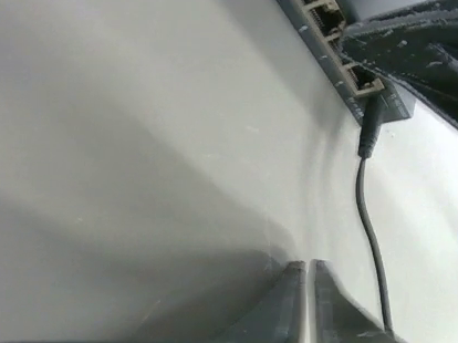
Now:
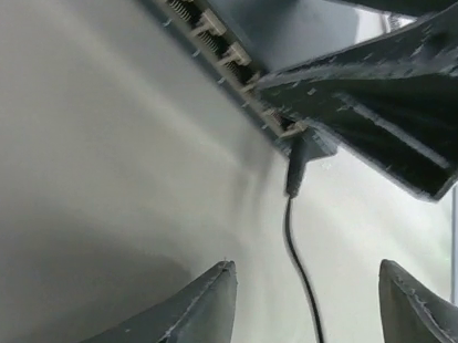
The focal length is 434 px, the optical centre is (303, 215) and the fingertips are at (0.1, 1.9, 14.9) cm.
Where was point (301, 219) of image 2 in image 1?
[368, 183]
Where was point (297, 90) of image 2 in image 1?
[387, 40]
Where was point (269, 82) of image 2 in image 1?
[359, 29]
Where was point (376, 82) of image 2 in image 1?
out of view
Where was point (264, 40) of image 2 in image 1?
out of view
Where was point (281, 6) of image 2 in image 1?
out of view
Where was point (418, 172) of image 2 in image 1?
out of view
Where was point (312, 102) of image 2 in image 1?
[401, 55]
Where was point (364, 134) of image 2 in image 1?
[452, 95]
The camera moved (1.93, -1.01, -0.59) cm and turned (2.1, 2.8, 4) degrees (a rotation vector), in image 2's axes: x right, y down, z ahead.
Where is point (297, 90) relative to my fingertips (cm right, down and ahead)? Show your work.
Match in image 1: (387, 40)
Lens distortion: small
Corrected for the turn = (387, 40) rotated by (-2.1, -2.8, -4) degrees = (353, 55)
Parallax in x = 353 - 297 = 56 px
Pixels from centre = 353 - 303 = 50 px
Depth = (focal length * move right - pixels from centre * move ahead) / parallax = (434 * 1.93 - 50 * (-0.59)) / 56 = (837.62 - (-29.5)) / 56 = 867.12 / 56 = 15.5 cm
Right of the camera = (x - centre x) * depth / focal length = (297 - 303) * 15.5 / 434 = -0.2 cm
Down from the camera = (y - centre y) * depth / focal length = (90 - 215) * 15.5 / 434 = -4.5 cm
From the fingertips = (right, down, depth) - fingertips = (-0.2, -4.5, 15.5) - (0.1, 1.9, 14.9) = (-0.3, -6.4, 0.6) cm
Between the fingers? no
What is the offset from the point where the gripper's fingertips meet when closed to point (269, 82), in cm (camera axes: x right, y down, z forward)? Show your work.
Match in image 1: (359, 29)
Lens distortion: small
Corrected for the turn = (359, 29) rotated by (-2.1, -2.8, -4) degrees = (325, 46)
Parallax in x = 325 - 269 = 56 px
Pixels from centre = 325 - 303 = 22 px
Depth = (focal length * move right - pixels from centre * move ahead) / parallax = (434 * 1.93 - 22 * (-0.59)) / 56 = (837.62 - (-12.98)) / 56 = 850.6 / 56 = 15.2 cm
Right of the camera = (x - centre x) * depth / focal length = (269 - 303) * 15.2 / 434 = -1.2 cm
Down from the camera = (y - centre y) * depth / focal length = (82 - 215) * 15.2 / 434 = -4.7 cm
From the fingertips = (right, down, depth) - fingertips = (-1.2, -4.7, 15.2) - (0.1, 1.9, 14.9) = (-1.3, -6.6, 0.3) cm
Between the fingers? no
